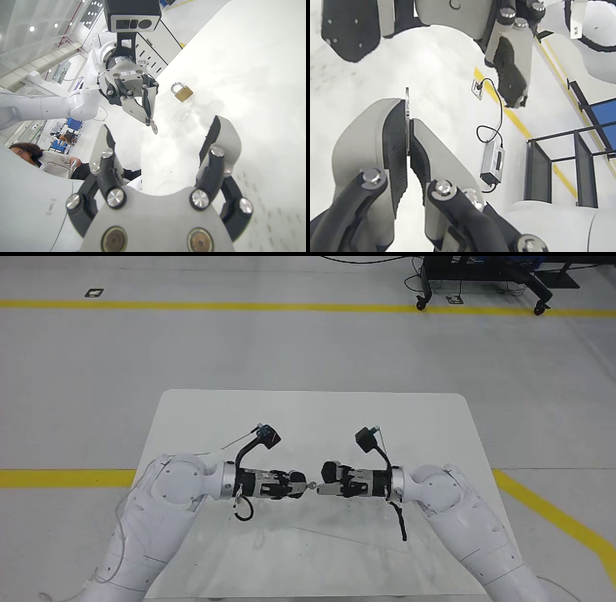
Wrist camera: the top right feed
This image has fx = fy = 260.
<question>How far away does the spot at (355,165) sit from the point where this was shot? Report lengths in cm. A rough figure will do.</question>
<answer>9 centimetres</answer>
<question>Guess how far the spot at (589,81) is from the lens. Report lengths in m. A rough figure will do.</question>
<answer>4.81 metres</answer>
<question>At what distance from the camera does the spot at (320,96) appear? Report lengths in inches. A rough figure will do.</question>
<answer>9 inches</answer>
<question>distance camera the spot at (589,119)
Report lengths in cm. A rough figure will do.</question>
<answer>500 centimetres</answer>
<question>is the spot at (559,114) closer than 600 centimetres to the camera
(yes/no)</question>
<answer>yes</answer>
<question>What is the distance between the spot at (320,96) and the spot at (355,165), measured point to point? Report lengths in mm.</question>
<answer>181 millimetres</answer>
